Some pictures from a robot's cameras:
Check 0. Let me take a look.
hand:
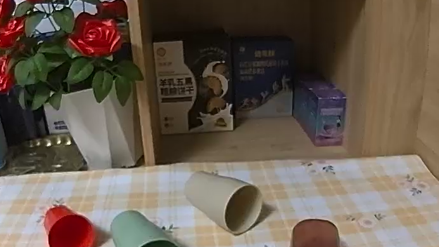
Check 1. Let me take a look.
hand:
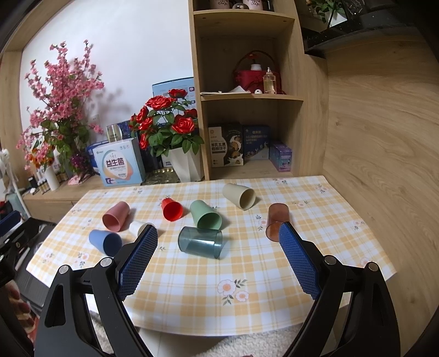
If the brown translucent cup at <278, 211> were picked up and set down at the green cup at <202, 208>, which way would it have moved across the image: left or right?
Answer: Left.
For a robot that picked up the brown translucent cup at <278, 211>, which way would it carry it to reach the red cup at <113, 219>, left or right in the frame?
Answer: Left.
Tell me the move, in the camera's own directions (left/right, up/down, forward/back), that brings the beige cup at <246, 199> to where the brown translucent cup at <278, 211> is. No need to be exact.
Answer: Right: 6 cm / down: 2 cm / back: 14 cm.
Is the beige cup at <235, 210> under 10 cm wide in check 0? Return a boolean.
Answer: True
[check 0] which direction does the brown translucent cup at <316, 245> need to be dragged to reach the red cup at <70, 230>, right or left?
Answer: Left.
